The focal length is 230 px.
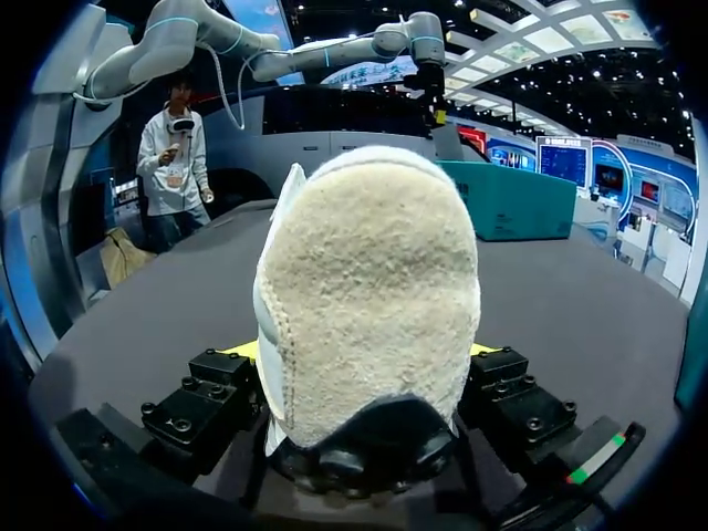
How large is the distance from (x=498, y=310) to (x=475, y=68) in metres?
5.996

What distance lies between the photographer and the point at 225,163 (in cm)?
222.3

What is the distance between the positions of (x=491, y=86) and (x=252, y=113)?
18.723ft

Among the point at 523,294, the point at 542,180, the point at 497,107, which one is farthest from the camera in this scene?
the point at 497,107

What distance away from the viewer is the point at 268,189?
7.782ft

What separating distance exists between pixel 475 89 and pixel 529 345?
6.666 m

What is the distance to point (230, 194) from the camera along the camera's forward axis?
2320 millimetres

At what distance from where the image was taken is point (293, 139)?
2252mm

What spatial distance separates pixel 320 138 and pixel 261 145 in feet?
2.159

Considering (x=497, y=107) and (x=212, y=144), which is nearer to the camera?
(x=212, y=144)

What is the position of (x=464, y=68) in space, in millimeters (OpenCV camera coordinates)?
(2365, -4217, 3642)

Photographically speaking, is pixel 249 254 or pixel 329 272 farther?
pixel 249 254

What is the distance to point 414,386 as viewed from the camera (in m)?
0.050

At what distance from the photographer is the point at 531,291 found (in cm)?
21.5

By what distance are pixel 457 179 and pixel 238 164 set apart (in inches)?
99.43

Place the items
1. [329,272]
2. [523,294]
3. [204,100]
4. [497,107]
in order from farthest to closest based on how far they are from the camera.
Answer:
[497,107] → [204,100] → [523,294] → [329,272]

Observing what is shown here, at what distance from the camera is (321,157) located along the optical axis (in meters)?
2.346

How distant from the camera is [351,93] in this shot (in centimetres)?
220.9

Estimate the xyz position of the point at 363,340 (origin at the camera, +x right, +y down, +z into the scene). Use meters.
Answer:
(0.001, 0.019, 0.050)

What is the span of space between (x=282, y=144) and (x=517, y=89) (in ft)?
19.656

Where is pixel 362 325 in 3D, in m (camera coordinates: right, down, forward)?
(0.001, 0.016, 0.050)

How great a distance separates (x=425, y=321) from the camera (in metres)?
0.051
